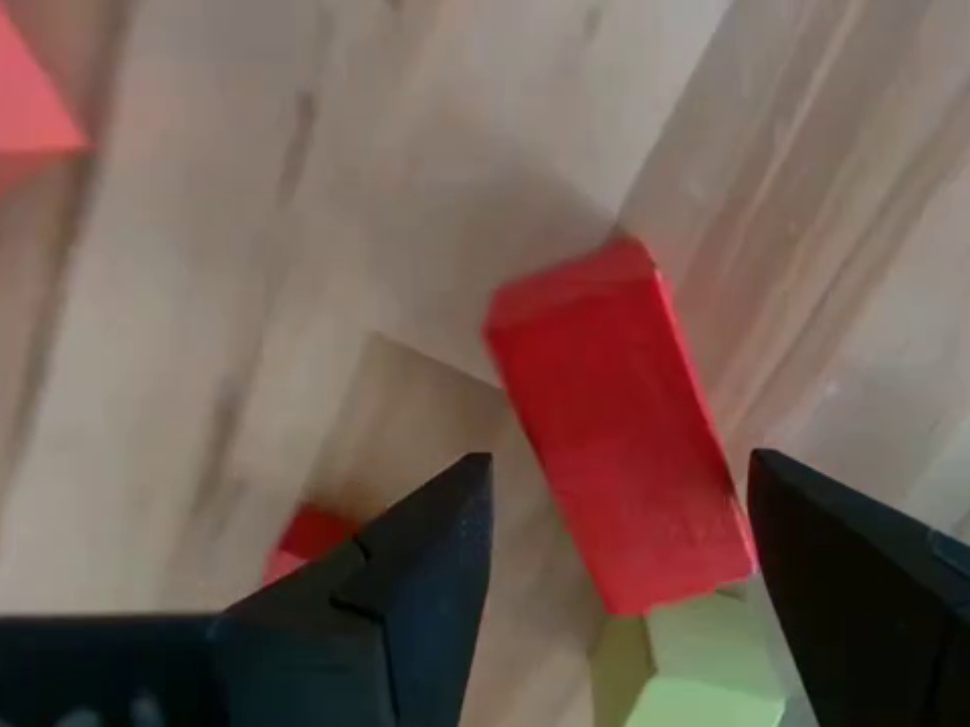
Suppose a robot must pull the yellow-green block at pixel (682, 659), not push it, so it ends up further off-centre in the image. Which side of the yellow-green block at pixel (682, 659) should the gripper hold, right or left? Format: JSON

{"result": "right"}

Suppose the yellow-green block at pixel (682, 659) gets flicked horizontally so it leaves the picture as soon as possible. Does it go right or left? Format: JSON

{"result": "right"}

